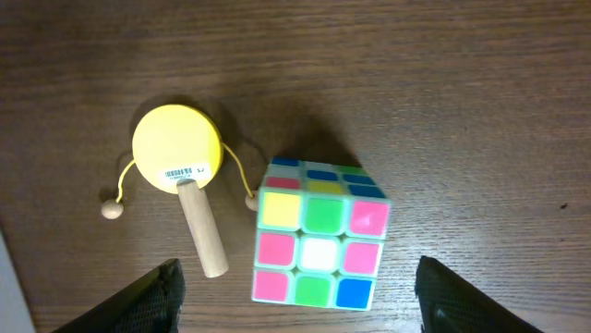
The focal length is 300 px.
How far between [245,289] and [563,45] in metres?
0.239

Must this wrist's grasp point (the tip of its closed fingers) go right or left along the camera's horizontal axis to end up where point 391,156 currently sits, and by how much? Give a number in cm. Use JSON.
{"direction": "right", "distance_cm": 6.0}

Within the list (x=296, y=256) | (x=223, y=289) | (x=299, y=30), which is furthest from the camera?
(x=223, y=289)

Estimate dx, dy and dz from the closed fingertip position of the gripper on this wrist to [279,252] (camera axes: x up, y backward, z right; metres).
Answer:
(-0.003, -0.037, -0.006)

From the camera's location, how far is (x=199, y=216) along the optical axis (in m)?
0.173

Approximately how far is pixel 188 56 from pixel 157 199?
0.088 metres

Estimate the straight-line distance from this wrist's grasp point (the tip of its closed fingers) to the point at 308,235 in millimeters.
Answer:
37

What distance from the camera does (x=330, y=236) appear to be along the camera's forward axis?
131mm

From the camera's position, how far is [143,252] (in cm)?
19.6

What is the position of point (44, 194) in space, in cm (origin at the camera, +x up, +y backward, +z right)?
(-1.8, -18.6, -15.6)

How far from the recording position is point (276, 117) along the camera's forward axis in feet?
0.570

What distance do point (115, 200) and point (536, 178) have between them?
0.261 metres

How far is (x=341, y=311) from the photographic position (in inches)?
8.15

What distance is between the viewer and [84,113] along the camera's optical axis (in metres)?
0.174

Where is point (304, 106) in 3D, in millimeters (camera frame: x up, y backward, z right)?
(33, -172, 7)

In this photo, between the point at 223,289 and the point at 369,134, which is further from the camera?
the point at 223,289

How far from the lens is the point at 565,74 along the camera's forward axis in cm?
16.7

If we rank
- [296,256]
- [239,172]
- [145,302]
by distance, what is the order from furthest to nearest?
[239,172] → [296,256] → [145,302]

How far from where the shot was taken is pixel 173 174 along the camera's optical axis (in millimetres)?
171

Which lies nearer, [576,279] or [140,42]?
[140,42]

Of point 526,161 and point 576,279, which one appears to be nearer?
point 526,161

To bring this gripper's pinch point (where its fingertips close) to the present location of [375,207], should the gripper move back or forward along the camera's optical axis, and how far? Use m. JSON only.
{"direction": "forward", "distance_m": 0.032}

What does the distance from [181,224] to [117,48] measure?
4.28 inches

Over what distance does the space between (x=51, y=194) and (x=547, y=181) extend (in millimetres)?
309

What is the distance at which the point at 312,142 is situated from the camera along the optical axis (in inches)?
6.99

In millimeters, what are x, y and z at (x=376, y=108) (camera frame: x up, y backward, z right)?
(33, -172, 48)

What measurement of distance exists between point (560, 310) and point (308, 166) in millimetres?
206
